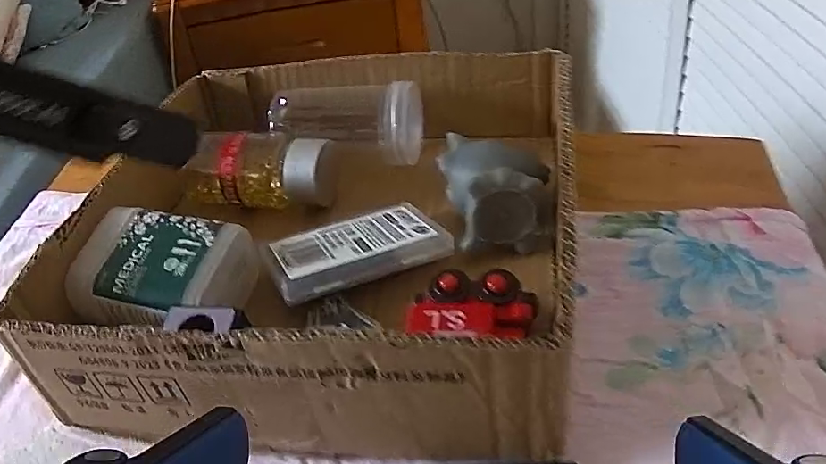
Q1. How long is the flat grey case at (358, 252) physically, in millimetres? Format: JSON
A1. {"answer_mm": 88}

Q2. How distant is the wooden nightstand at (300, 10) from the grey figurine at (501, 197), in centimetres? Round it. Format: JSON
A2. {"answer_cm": 89}

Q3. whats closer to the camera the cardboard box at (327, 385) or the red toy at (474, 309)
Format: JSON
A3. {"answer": "cardboard box"}

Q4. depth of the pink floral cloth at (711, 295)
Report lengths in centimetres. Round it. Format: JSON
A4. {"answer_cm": 32}

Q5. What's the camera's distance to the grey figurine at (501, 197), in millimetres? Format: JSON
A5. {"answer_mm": 309}

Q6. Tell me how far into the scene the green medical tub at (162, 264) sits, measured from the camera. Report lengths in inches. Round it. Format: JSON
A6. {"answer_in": 11}

